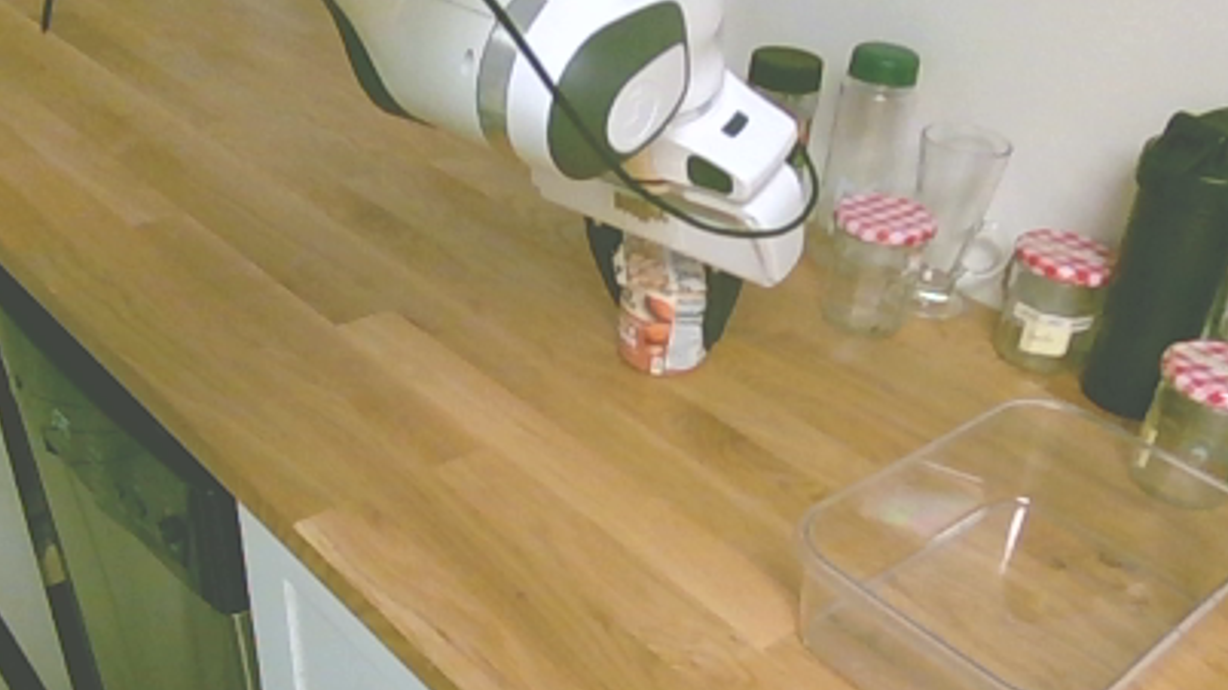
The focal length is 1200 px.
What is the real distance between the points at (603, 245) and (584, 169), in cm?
23.3
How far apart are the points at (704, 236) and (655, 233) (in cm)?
4.1
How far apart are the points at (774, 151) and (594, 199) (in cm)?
15.1
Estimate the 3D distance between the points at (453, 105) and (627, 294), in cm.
29.2
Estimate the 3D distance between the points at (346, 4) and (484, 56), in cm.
7.4
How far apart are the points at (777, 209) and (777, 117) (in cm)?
5.4
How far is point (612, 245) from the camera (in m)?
0.856
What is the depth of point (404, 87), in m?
0.645
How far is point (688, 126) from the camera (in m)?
0.710
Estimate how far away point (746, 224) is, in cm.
74.8
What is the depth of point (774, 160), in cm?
71.8
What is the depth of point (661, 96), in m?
0.633
